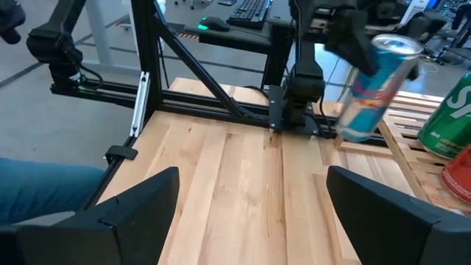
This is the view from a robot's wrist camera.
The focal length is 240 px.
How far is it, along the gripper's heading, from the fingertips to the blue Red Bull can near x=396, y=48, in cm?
18.3 cm

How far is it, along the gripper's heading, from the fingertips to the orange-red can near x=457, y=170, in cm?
15.5 cm

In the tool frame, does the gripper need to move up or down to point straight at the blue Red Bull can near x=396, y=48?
up

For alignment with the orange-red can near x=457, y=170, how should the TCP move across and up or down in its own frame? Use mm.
260 mm right, 85 mm down

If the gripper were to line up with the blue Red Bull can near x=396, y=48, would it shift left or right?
right

